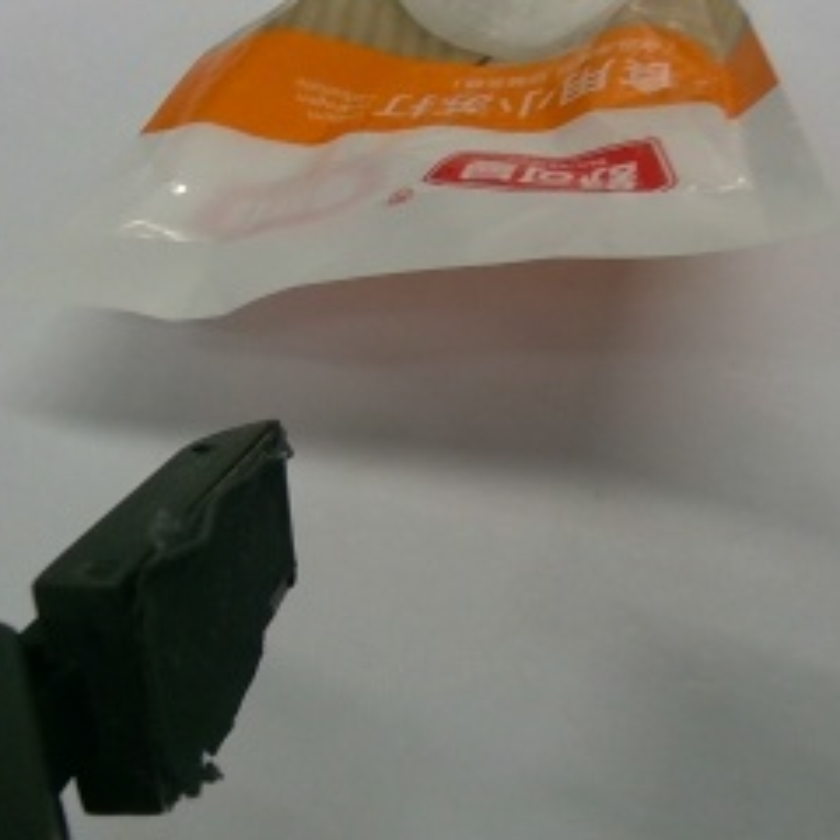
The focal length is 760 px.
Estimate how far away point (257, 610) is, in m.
0.09
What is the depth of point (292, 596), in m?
0.15
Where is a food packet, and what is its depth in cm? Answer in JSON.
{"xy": [362, 148], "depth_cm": 16.3}
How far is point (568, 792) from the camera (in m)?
0.13
